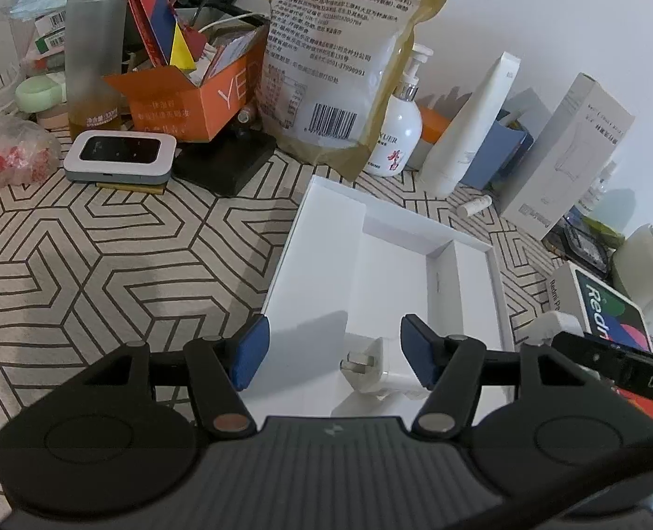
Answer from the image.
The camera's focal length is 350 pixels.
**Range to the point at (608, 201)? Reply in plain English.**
45 cm or so.

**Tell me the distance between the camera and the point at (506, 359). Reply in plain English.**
9 cm, roughly.

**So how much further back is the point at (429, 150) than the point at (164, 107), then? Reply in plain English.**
Looks like 12 cm.

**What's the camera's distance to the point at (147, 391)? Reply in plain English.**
Roughly 7 cm.

